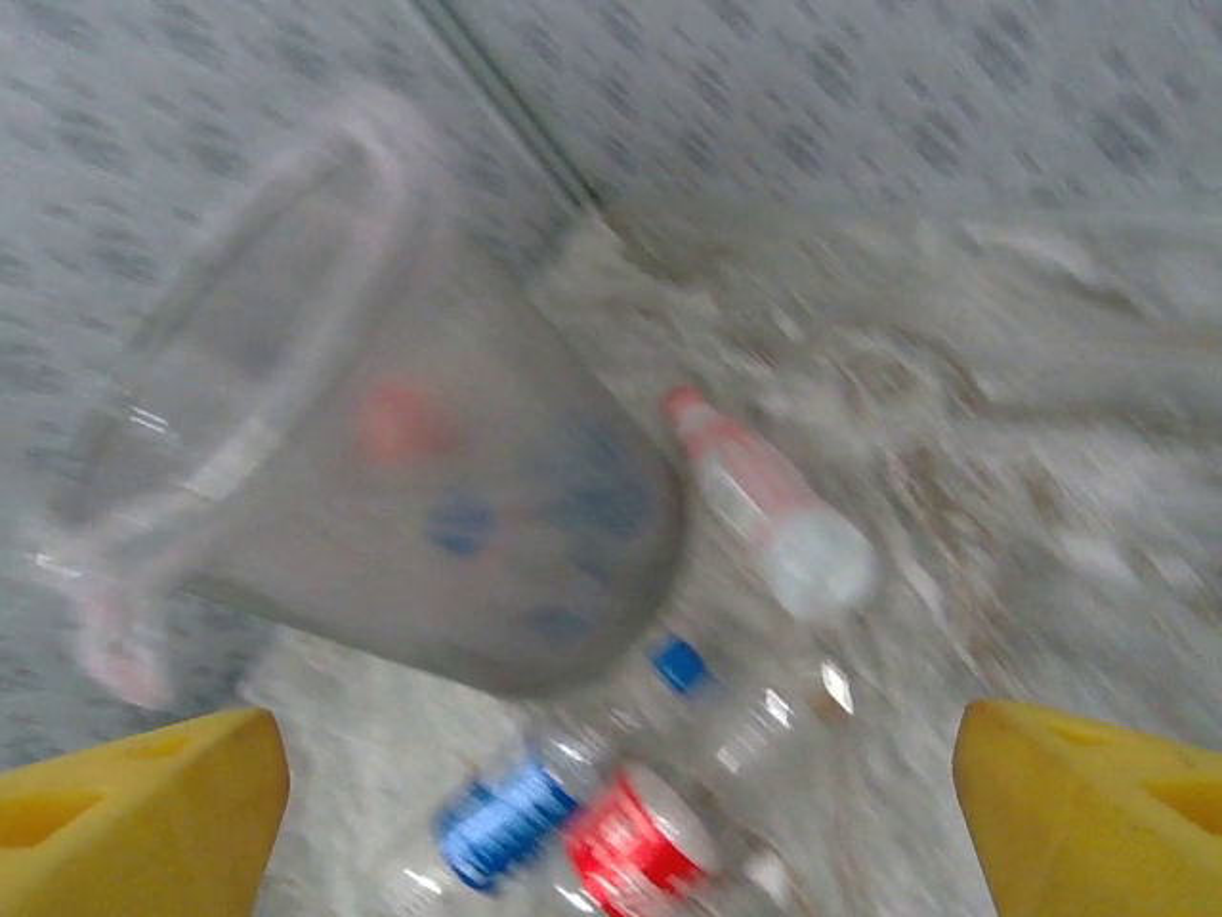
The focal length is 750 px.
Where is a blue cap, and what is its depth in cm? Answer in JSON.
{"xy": [680, 667], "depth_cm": 40.1}
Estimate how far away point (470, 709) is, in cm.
52.7
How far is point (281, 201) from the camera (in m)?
0.449
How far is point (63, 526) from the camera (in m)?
0.353
